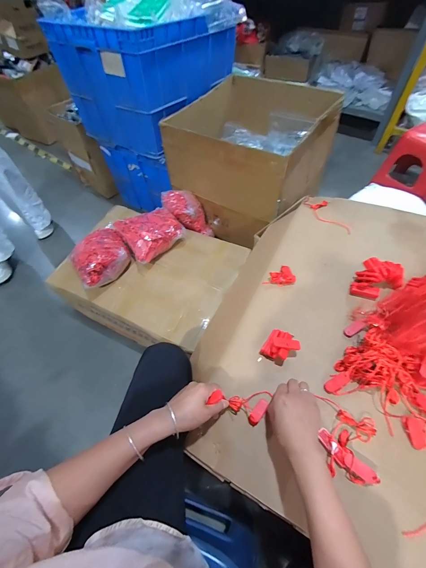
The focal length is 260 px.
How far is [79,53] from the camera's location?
0.900 metres

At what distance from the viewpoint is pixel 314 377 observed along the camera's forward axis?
1.699 ft

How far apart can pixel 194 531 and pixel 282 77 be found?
2790mm

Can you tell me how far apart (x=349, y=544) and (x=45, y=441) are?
113.0 centimetres

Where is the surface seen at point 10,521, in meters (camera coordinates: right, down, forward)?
(-0.219, 0.255, 0.275)

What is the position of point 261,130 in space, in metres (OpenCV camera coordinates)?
(0.291, -0.918, 1.525)

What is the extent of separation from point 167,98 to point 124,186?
0.622 m

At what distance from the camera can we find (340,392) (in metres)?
0.492

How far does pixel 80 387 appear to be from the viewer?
43.17 inches

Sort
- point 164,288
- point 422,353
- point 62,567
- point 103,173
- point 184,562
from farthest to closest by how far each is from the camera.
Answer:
point 103,173 > point 164,288 > point 422,353 > point 184,562 > point 62,567

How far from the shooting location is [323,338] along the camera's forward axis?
1.845 ft

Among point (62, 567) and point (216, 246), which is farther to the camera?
point (216, 246)

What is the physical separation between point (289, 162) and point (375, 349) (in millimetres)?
620

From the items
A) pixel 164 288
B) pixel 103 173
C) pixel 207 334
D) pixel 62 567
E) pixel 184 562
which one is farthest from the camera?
pixel 103 173

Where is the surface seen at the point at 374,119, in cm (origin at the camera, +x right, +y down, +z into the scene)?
(105.5, -107.5, 166.5)

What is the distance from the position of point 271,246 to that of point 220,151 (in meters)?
0.468

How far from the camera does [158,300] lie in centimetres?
88.3

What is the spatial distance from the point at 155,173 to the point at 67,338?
86.1cm

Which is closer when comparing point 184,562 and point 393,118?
point 184,562

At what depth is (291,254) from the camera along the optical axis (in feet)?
2.261

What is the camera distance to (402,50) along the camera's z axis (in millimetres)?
1711

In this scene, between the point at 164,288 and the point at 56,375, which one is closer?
the point at 164,288

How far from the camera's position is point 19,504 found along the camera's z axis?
298 millimetres
